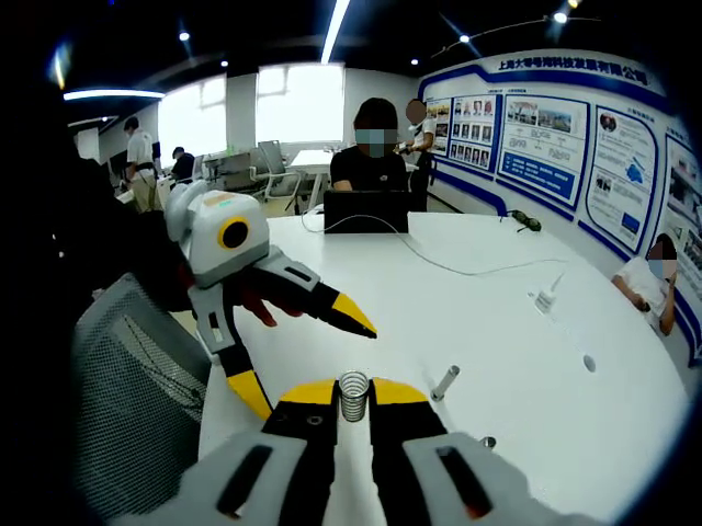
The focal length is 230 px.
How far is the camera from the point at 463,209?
3136 millimetres

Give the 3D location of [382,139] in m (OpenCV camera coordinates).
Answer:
(0.111, -0.530, 0.821)

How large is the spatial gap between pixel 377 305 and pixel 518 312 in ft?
0.891

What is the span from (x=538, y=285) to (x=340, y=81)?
4.759 meters

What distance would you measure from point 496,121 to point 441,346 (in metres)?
3.067

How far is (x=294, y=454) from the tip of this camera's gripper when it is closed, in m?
0.083

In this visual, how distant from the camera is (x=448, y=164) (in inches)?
130.51

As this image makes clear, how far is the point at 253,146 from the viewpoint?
3.705 metres

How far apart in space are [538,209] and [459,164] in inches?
64.07

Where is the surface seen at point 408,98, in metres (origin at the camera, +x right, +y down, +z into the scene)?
(1.113, -3.579, 3.700)

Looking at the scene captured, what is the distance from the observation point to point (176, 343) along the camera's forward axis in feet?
0.699

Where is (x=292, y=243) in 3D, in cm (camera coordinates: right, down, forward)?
(-15.1, -6.6, 54.2)

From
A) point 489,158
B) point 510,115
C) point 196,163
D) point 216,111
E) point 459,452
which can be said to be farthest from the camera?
point 216,111

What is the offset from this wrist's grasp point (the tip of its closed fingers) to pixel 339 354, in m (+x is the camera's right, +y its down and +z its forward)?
(-0.024, 0.046, 0.159)

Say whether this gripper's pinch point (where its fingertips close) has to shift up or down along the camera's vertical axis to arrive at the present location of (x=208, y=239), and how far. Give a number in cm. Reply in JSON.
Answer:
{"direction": "up", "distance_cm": 8.4}

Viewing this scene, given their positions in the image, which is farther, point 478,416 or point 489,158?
point 489,158

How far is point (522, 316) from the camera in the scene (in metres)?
0.341

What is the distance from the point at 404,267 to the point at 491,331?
21.9 centimetres

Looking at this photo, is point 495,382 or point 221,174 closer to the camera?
point 495,382

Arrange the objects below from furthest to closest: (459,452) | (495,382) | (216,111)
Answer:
(216,111) → (495,382) → (459,452)

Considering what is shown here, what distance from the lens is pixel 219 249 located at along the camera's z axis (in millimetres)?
151

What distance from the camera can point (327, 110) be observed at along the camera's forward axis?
362.9 cm

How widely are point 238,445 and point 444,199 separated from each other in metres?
4.094

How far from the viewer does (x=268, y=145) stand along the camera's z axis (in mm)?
2075

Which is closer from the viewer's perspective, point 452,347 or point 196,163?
point 452,347

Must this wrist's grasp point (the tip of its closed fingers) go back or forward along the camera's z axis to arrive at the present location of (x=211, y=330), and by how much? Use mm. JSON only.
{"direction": "forward", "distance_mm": 20}

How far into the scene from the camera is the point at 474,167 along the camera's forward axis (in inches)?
105.76
